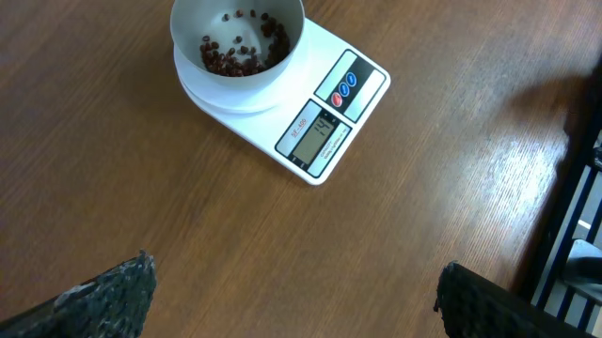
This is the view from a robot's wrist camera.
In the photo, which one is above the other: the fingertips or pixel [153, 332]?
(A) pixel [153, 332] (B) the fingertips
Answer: B
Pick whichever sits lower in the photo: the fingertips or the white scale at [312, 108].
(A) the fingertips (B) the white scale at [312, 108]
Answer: A
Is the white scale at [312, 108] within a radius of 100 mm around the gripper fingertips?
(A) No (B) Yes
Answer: A
